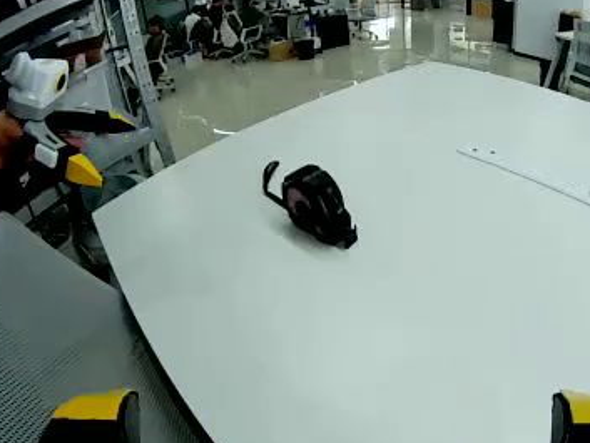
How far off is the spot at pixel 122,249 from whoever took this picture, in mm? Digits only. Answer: 519
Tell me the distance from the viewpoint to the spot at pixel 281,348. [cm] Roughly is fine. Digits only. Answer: 34
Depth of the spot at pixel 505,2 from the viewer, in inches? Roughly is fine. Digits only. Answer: 159
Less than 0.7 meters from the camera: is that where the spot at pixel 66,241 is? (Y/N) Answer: N
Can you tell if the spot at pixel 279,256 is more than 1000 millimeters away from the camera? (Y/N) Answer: N
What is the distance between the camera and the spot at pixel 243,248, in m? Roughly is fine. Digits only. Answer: 0.47
